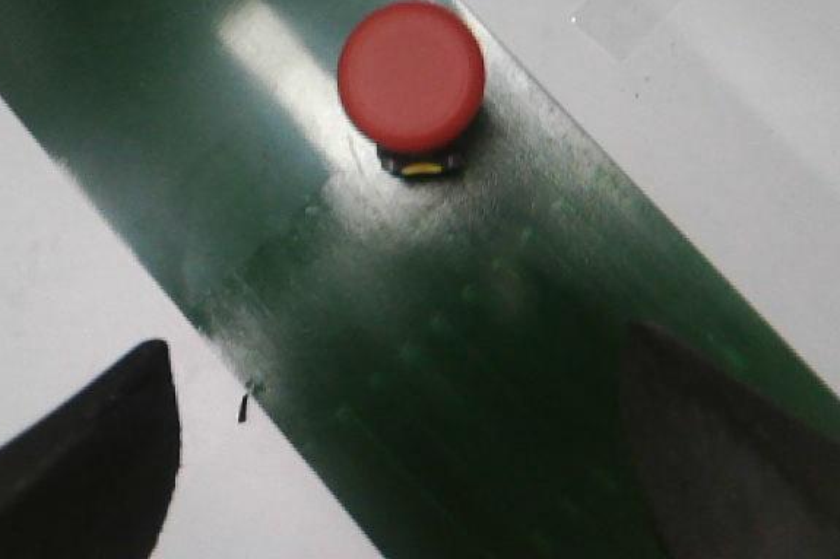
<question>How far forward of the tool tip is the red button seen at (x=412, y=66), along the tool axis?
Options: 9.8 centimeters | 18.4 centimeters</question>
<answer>9.8 centimeters</answer>
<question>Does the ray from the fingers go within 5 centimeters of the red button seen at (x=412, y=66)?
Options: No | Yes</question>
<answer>Yes</answer>
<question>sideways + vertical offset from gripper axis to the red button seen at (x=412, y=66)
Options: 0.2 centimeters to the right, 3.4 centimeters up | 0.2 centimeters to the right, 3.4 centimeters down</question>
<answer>0.2 centimeters to the right, 3.4 centimeters up</answer>
